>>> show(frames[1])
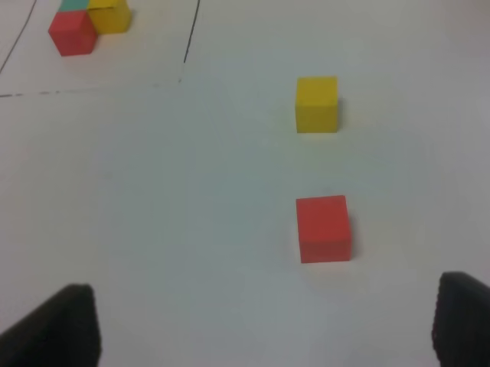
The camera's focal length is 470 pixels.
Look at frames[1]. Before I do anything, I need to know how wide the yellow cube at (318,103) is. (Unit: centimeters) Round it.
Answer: My estimate is 4 centimeters.
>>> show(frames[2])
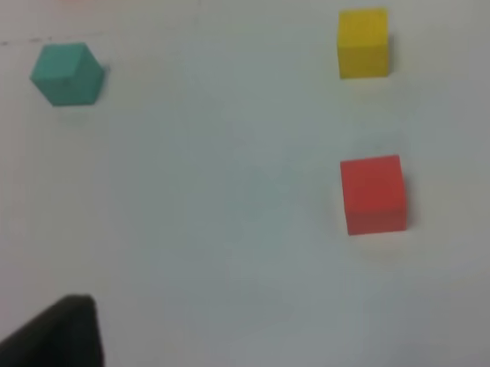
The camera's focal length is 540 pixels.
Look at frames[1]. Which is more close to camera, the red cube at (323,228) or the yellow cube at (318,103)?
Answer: The red cube is closer to the camera.
